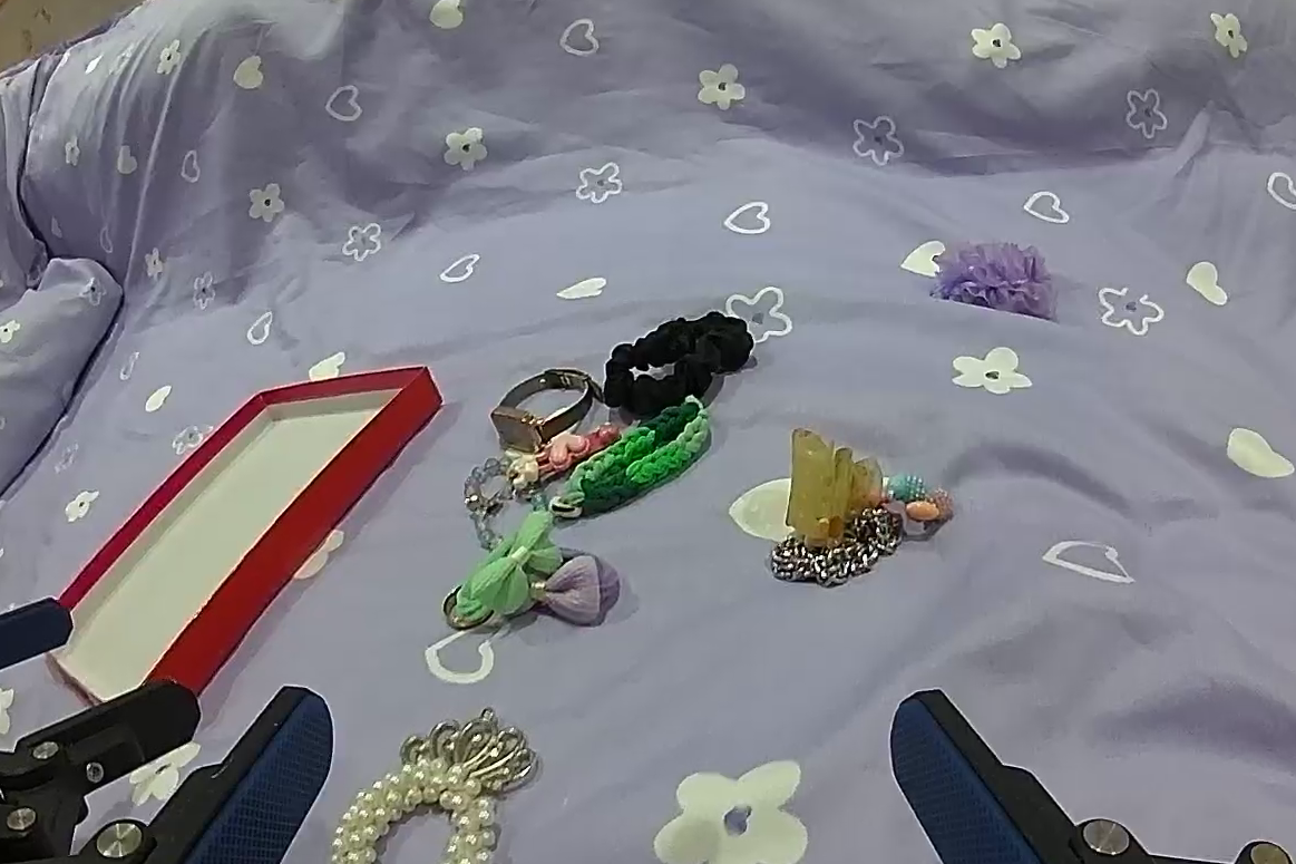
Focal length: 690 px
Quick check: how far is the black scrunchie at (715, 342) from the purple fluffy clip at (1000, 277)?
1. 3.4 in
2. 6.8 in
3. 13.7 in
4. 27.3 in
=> 2
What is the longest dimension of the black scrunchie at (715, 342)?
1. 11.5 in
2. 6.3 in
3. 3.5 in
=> 3
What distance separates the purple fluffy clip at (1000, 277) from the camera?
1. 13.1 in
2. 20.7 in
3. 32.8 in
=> 1
